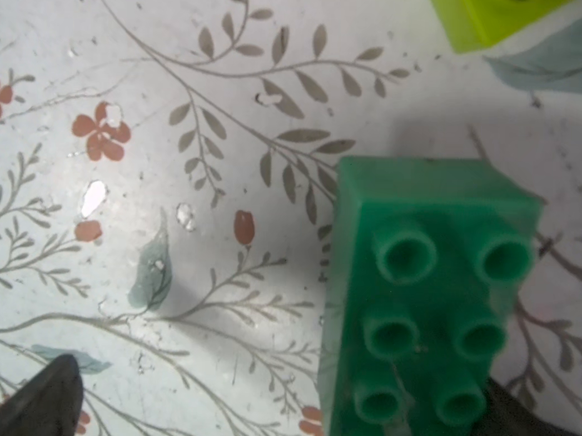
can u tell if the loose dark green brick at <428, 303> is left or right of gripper I'd say right.
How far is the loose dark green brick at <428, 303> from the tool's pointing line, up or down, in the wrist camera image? Estimate: 34 millimetres up.
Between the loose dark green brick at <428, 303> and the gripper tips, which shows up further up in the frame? In the frame, the loose dark green brick at <428, 303> appears further up.
